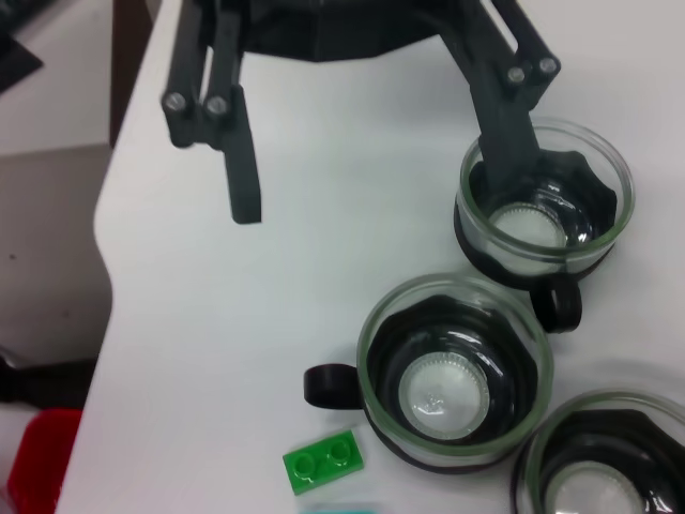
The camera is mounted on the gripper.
the green block located at x=329, y=459 width (inches): 0.6
the green block located at x=329, y=459 depth value (inches): 10.7
the green block located at x=329, y=459 estimated length (inches): 1.2
